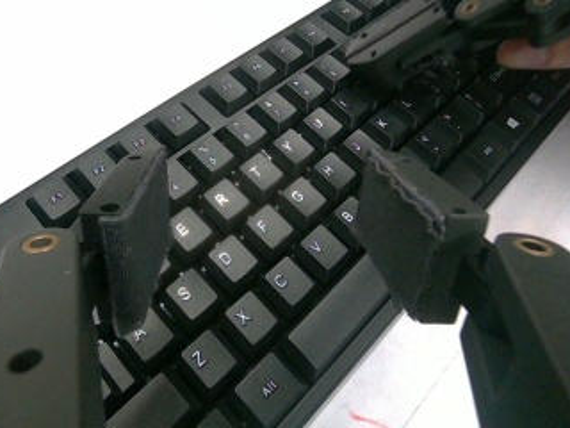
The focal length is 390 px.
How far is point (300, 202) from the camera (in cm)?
14.9
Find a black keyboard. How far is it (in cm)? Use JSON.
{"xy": [273, 307], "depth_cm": 13.5}
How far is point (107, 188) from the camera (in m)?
0.09
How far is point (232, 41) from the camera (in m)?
0.22
